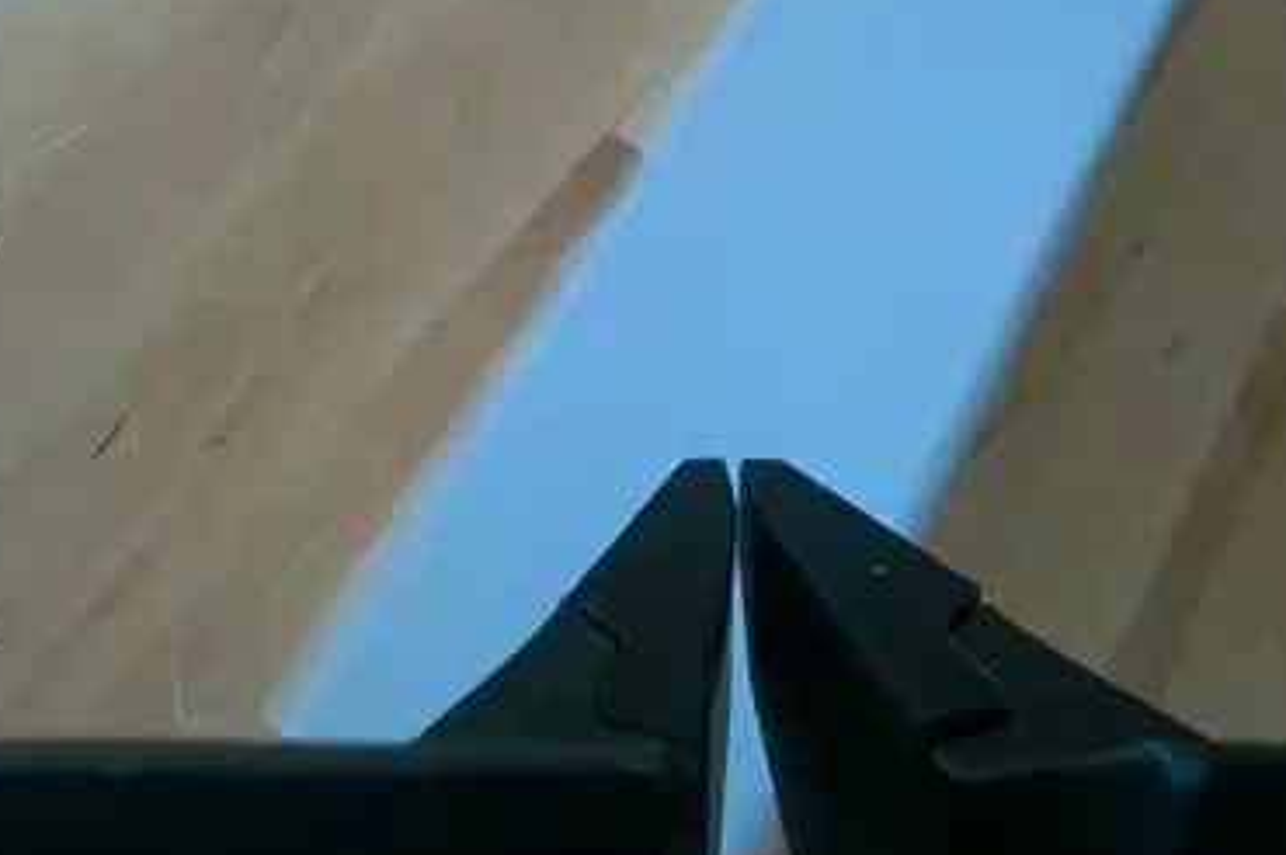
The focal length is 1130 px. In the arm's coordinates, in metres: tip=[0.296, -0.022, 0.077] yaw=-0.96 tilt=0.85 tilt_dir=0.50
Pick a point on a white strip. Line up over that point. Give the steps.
White strip: pixel (780, 321)
Where the gripper would land: (620, 682)
Error right in the picture ~ 0.008 m
Error up in the picture ~ 0.026 m
Picture right, in the arm's axes = (cos(yaw), sin(yaw)) = (cos(-0.96), sin(-0.96)) = (0.574, -0.819)
Picture up, in the arm's axes = (-sin(yaw), cos(yaw)) = (0.819, 0.574)
Move = error right * picture right + error up * picture up = 0.008 * (0.574, -0.819) + 0.026 * (0.819, 0.574) = (0.026, 0.008) m
Goal = tip + move = (0.296, -0.022) + (0.026, 0.008) = (0.322, -0.014) m
Distance to move = sqrt(0.026**2 + 0.008**2) = 0.027 m
Lined up before moving (within 0.02 m)? 0.027 >= 0.02, so no
